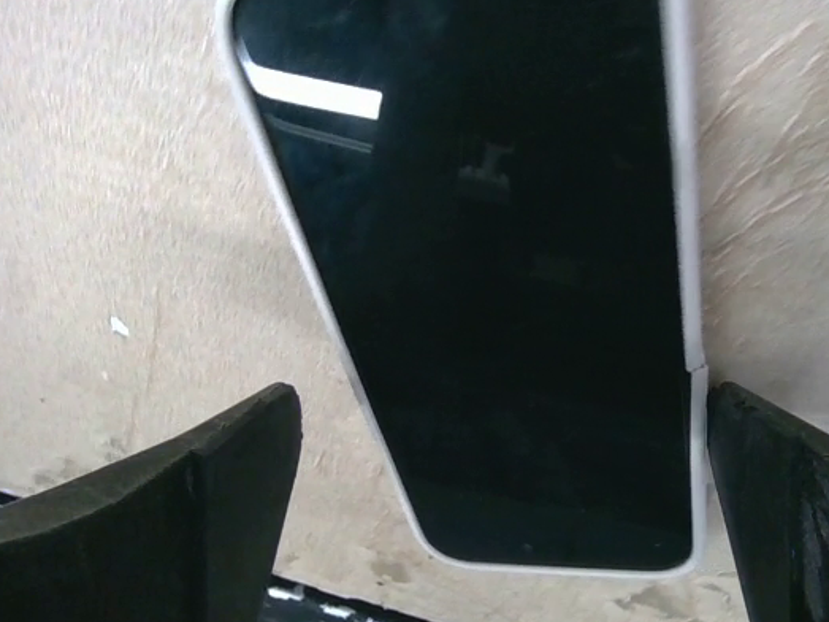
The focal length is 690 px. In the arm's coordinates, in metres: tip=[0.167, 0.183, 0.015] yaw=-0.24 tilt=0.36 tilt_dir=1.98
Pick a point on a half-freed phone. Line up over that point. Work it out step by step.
Half-freed phone: pixel (462, 76)
Where the gripper would land: (506, 388)
Error right in the picture ≈ -0.007 m
Error up in the picture ≈ 0.066 m
Picture right, in the arm's axes = (cos(yaw), sin(yaw)) = (cos(-0.24), sin(-0.24)) = (0.971, -0.238)
Picture up, in the arm's axes = (-sin(yaw), cos(yaw)) = (0.238, 0.971)
Move = error right * picture right + error up * picture up = -0.007 * (0.971, -0.238) + 0.066 * (0.238, 0.971) = (0.009, 0.066) m
Goal = tip + move = (0.167, 0.183) + (0.009, 0.066) = (0.176, 0.249) m
Distance to move = sqrt(0.009^2 + 0.066^2) = 0.067 m
Lined up before moving (within 0.02 m)? 0.067 >= 0.02, so no
